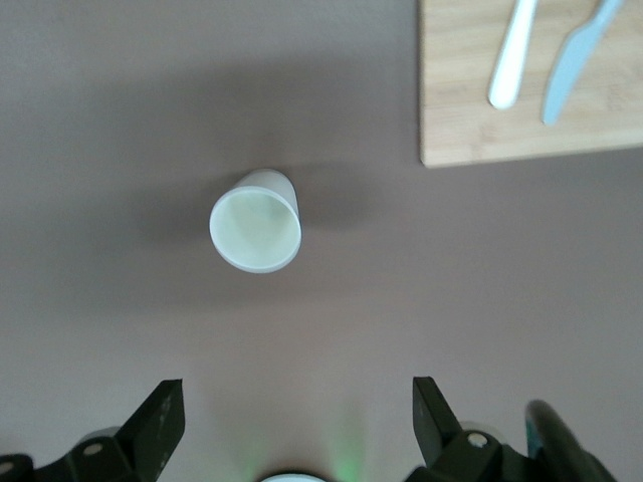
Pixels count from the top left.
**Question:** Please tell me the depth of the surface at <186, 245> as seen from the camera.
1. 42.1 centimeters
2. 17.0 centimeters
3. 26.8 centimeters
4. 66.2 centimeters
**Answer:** 1.

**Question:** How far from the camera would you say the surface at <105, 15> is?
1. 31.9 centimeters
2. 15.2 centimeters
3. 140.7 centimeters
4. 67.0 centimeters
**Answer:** 1.

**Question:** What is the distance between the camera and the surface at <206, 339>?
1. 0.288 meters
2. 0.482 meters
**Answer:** 2.

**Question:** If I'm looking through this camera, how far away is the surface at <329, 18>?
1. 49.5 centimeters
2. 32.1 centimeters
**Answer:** 2.

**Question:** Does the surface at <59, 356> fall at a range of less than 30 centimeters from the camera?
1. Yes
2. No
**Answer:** 2.

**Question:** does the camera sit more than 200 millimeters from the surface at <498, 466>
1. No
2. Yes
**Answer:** 1.

